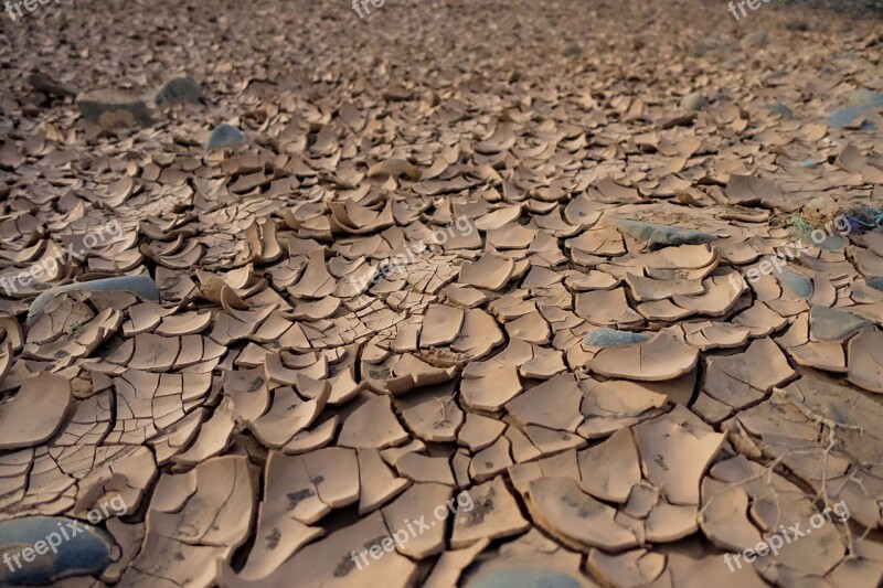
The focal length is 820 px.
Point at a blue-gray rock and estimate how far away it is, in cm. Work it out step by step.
Location: (100, 286)
Opposite edges: (31, 302), (156, 282)
Apparent size = √((156 − 31)² + (302 − 282)²) = 127 px
Actual size ≈ 18.0 cm
Depth = focal length × actual size / apparent size = 820 × 18.0 / 127 = 116.2 cm
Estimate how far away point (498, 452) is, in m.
0.891
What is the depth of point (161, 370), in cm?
104.0
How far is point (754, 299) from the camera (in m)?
1.077
